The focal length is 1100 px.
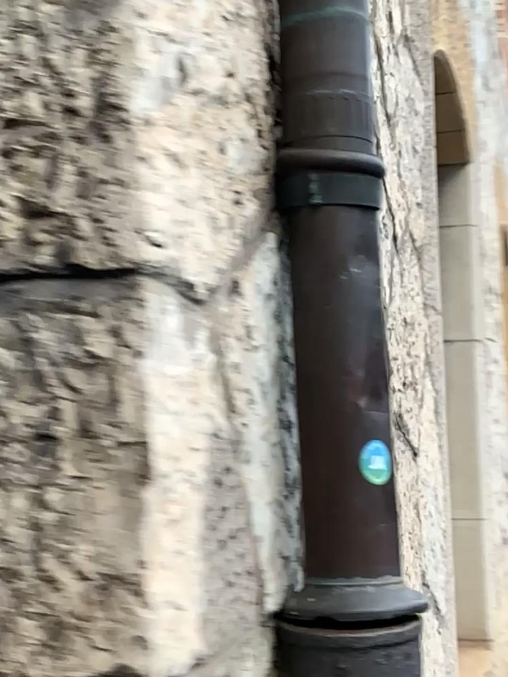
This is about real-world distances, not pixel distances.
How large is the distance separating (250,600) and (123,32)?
1.74 ft

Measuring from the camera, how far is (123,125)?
0.85 metres

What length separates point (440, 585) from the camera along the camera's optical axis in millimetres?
2596

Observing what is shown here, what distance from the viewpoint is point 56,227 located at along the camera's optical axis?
0.85 m

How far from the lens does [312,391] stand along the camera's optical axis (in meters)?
1.13

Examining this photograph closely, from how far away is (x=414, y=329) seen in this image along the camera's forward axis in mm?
2568

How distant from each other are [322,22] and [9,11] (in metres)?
0.39

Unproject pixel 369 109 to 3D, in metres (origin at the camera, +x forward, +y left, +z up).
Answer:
(1.16, -0.12, 0.25)

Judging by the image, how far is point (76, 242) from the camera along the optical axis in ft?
2.76

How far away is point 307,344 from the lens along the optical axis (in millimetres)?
1134

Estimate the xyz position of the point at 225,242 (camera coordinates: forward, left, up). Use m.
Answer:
(1.02, 0.03, 0.09)

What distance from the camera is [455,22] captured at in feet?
12.0

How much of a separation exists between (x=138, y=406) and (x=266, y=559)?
0.31 m

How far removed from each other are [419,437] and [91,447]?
173 centimetres

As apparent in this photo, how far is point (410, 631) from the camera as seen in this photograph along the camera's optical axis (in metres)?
1.07

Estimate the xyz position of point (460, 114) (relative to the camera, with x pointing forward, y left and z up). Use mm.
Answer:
(3695, -705, 762)
